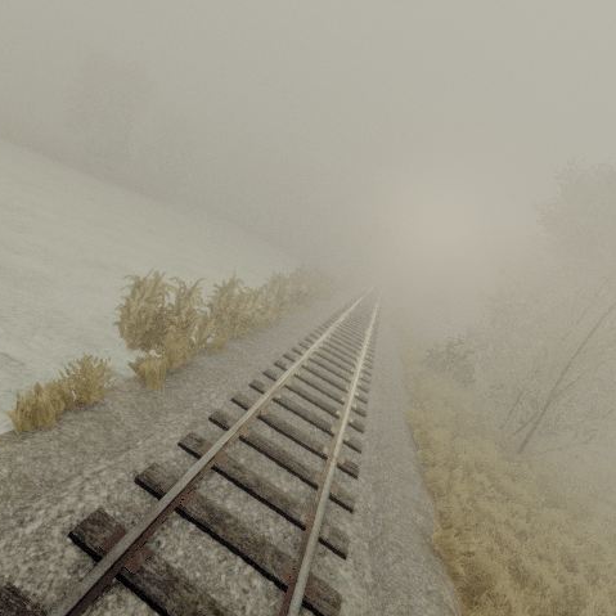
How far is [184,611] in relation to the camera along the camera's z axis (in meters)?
3.61

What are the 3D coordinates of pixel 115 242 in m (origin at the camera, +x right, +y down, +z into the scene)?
(-9.09, -3.10, 18.31)

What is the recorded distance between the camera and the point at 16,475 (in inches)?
161

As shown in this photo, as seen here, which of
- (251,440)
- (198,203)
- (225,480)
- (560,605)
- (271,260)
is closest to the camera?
(225,480)

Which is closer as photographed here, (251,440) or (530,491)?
(251,440)

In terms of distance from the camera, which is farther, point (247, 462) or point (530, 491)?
point (530, 491)

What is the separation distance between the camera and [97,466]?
4.66 meters

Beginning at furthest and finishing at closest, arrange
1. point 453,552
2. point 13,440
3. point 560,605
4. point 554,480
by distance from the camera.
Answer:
point 554,480 → point 560,605 → point 453,552 → point 13,440

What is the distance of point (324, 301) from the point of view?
27.1 metres

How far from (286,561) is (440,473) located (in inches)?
229

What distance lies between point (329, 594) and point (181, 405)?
3429 millimetres

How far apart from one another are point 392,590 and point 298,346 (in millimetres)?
8082

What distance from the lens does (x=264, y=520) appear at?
520 centimetres

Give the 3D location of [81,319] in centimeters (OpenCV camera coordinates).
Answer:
(-552, 26, 959)

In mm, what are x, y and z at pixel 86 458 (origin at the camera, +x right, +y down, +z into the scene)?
(-2594, 1735, 4769)

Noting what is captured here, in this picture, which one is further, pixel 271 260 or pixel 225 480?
pixel 271 260

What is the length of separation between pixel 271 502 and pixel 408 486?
3.85 m

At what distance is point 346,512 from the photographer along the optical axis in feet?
20.5

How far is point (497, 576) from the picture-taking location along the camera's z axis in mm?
7263

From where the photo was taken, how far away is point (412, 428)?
40.1ft

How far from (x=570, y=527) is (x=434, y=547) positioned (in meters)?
5.80

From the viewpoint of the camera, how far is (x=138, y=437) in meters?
5.49
